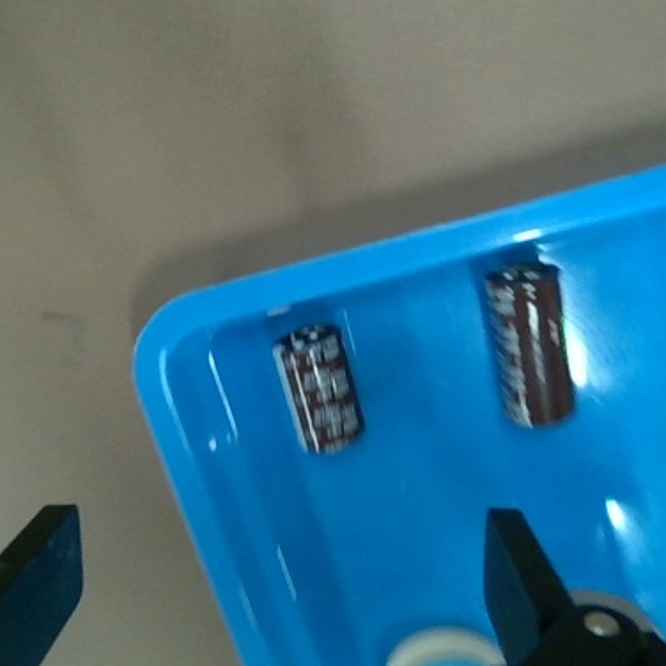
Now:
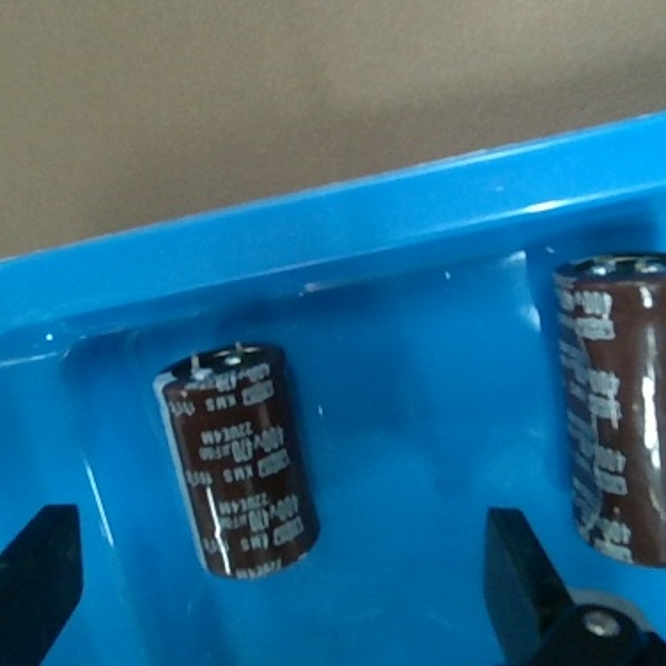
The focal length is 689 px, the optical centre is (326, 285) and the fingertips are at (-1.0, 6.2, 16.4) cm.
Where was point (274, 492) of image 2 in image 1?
[342, 404]
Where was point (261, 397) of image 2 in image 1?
[333, 354]
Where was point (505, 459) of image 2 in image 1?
[464, 378]
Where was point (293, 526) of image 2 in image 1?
[352, 422]
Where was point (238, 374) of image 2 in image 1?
[321, 343]
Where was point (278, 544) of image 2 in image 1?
[346, 433]
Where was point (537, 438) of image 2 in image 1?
[482, 366]
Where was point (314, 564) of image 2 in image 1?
[365, 441]
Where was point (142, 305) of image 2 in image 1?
[267, 311]
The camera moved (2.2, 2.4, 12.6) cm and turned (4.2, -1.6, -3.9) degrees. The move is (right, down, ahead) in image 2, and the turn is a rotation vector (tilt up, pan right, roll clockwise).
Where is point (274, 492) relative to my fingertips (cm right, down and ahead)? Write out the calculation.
Same point in image 1: (342, 404)
Lens distortion: small
Without the rotation = (342, 404) rotated by (-4.2, 1.6, 3.9) degrees = (352, 458)
Disparity in x = 352 - 274 = 78 px
Pixels from centre = 352 - 326 = 26 px
Depth = (focal length · move right - pixels from centre · move ahead) / disparity = (689 · 2.2 - 26 · 12.6) / 78 = (1515.8 - 327.6) / 78 = 1188.2 / 78 = 15.2 cm
Right of the camera = (x - centre x) · depth / focal length = (274 - 326) · 15.2 / 689 = -1.1 cm
Down from the camera = (y - centre y) · depth / focal length = (492 - 285) · 15.2 / 689 = 4.6 cm
From the fingertips = (right, down, depth) - fingertips = (-1.1, 4.6, 15.2) - (-1.0, 6.2, 16.4) = (-0.1, -1.6, -1.2) cm
Would closing now pinch that exact spot? maybe
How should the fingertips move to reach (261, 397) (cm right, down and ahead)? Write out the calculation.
Same point in image 1: (333, 354)
Lens distortion: small
Without the rotation = (333, 354) rotated by (-4.2, 1.6, 3.9) degrees = (346, 406)
Disparity in x = 346 - 261 = 85 px
Pixels from centre = 346 - 326 = 20 px
Depth = (focal length · move right - pixels from centre · move ahead) / disparity = (689 · 2.2 - 20 · 12.6) / 85 = (1515.8 - 252) / 85 = 1263.8 / 85 = 14.9 cm
Right of the camera = (x - centre x) · depth / focal length = (261 - 326) · 14.9 / 689 = -1.4 cm
Down from the camera = (y - centre y) · depth / focal length = (397 - 285) · 14.9 / 689 = 2.4 cm
From the fingertips = (right, down, depth) - fingertips = (-1.4, 2.4, 14.9) - (-1.0, 6.2, 16.4) = (-0.4, -3.8, -1.5) cm
Would closing now pinch that exact spot? no
